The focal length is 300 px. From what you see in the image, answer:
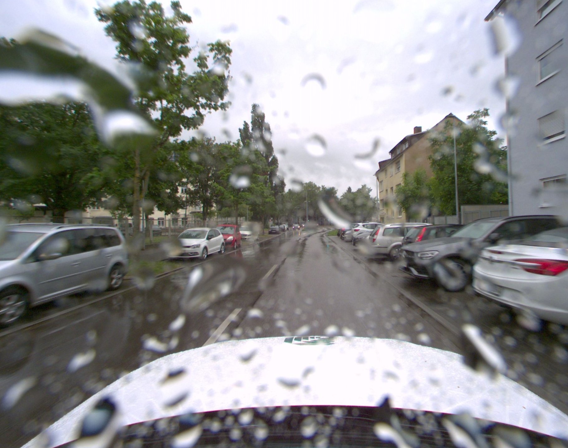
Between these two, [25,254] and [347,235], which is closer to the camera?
[25,254]

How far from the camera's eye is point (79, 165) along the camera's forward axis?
12316mm

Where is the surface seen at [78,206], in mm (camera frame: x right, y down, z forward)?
(-10985, -964, 17102)

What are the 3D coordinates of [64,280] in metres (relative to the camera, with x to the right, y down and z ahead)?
(-4.29, 1.10, 6.29)

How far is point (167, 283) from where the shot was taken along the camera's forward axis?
13274mm

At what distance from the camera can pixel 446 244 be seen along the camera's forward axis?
6.49m

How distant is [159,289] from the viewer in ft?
43.2

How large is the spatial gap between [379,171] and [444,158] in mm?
22066

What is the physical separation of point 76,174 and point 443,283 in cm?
1900

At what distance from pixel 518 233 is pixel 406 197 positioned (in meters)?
28.0

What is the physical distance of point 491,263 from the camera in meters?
4.14

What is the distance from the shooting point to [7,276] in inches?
206

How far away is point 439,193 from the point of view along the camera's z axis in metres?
22.7

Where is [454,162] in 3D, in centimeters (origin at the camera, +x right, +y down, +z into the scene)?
(1205, -427, 2049)

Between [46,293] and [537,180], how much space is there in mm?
17877

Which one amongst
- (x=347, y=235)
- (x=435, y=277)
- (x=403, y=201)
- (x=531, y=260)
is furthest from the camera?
(x=403, y=201)

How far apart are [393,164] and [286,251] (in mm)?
25368

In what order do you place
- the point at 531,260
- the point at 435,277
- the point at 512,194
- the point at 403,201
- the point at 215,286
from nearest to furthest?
the point at 531,260 → the point at 435,277 → the point at 215,286 → the point at 512,194 → the point at 403,201

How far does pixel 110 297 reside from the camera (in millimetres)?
7483

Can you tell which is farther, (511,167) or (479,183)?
(479,183)

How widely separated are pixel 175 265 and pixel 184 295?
244 centimetres

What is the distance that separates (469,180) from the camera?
20.0 metres

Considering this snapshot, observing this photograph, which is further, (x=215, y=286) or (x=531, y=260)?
(x=215, y=286)
